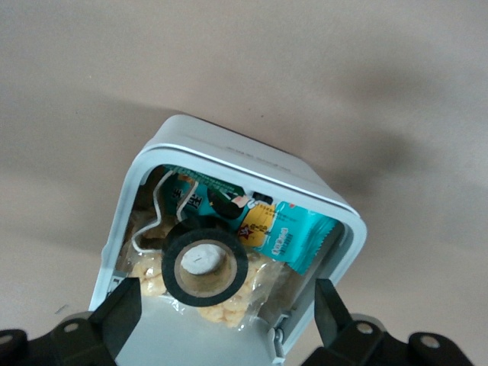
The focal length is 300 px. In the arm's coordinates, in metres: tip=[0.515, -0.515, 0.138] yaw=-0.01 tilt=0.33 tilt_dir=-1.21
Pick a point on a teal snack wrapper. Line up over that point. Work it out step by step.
Teal snack wrapper: pixel (284, 233)
Going straight down, the gripper lands at: (225, 278)
Gap right in the image: about 0.040 m
Gap up in the image: about 0.019 m
Image right, in the arm's axes = (cos(yaw), sin(yaw)) = (cos(-0.01), sin(-0.01)) = (1.000, -0.010)
Image up, in the arm's axes = (-sin(yaw), cos(yaw)) = (0.010, 1.000)
Move = gap right * image right + gap up * image up = 0.040 * (1.000, -0.010) + 0.019 * (0.010, 1.000) = (0.040, 0.019) m
New position = tip + move = (0.515, -0.515) + (0.040, 0.019) = (0.555, -0.496) m
Distance to move = sqrt(0.040^2 + 0.019^2) = 0.044 m
Lined up to begin with (within 0.02 m)? 0.044 >= 0.02, so no
